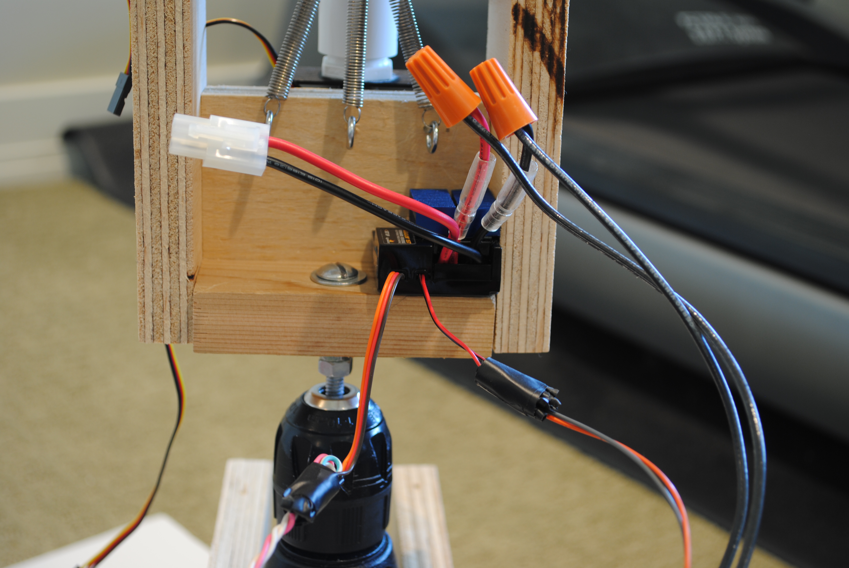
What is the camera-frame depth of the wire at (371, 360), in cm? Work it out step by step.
Edge pixels: (393, 271), (346, 472)
Physical size across the line of sight ≈ 6.5 cm
Size in the image = √((393 - 346)² + (472 - 271)²) = 206 px
Focal length ≈ 1410 px
Depth = focal length · physical size / size in the image = 1410 · 6.5 / 206 = 44.5 cm
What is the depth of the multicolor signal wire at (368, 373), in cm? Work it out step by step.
Edge pixels: (392, 271), (346, 472)
Physical size across the line of sight ≈ 6.5 cm
Size in the image = √((392 - 346)² + (472 - 271)²) = 206 px
Depth = focal length · physical size / size in the image = 1410 · 6.5 / 206 = 44.5 cm
